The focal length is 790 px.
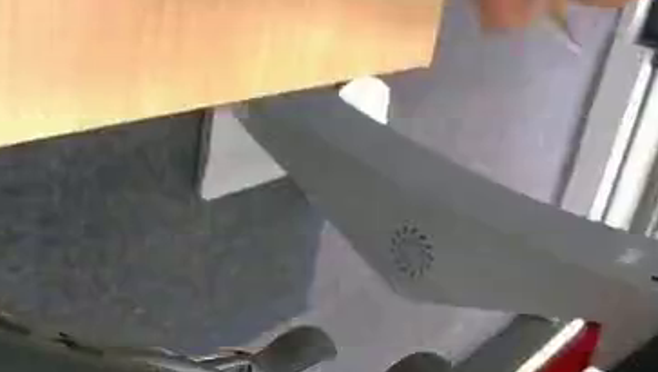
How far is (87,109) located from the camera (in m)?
0.428

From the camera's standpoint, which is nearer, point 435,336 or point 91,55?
point 91,55

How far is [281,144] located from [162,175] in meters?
0.240

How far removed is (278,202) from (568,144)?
5.893ft

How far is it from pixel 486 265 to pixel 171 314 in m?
0.792

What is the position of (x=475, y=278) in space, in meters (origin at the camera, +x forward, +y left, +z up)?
(1.322, -0.252, -0.157)

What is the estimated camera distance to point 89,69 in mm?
417

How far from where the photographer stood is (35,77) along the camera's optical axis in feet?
1.295

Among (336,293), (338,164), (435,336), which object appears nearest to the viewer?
(338,164)

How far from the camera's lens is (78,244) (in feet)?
4.841

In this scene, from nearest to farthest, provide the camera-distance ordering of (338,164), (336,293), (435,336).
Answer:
(338,164) → (336,293) → (435,336)

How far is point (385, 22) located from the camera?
0.594 metres

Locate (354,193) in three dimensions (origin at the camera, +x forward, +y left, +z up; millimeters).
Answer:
(1440, -50, -13)

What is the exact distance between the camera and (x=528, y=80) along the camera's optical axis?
2662mm

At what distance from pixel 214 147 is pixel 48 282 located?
0.387m

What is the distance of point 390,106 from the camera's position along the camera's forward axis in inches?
80.51

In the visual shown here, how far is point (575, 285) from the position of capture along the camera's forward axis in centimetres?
120.0

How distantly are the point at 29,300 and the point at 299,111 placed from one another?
1.944 feet

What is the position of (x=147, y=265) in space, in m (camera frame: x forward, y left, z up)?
(1.646, 0.364, -0.162)

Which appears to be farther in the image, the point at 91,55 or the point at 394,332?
the point at 394,332

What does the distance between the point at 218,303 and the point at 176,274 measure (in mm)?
197

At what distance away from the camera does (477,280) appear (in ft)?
4.325
